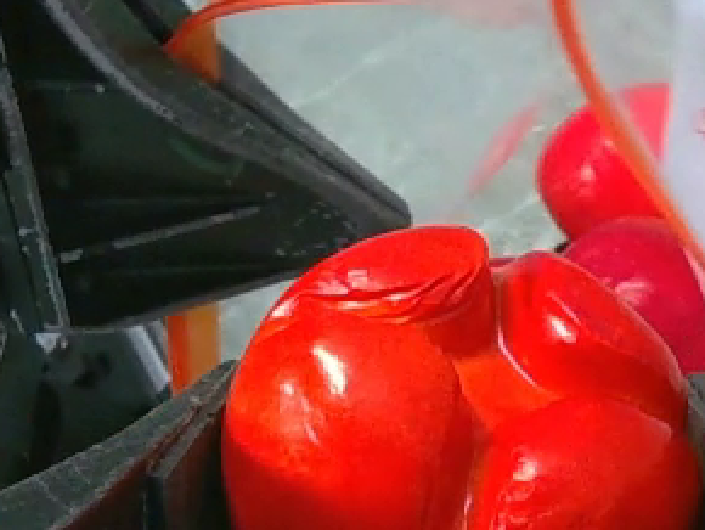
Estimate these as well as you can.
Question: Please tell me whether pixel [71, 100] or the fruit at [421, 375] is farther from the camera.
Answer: pixel [71, 100]

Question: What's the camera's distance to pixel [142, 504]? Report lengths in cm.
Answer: 11.2cm

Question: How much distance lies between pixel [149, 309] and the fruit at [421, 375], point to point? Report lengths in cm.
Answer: 12.1cm

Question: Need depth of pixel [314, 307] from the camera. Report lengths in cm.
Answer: 12.6cm

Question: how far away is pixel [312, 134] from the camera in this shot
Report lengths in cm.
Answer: 22.3cm

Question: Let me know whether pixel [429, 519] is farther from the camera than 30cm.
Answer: no

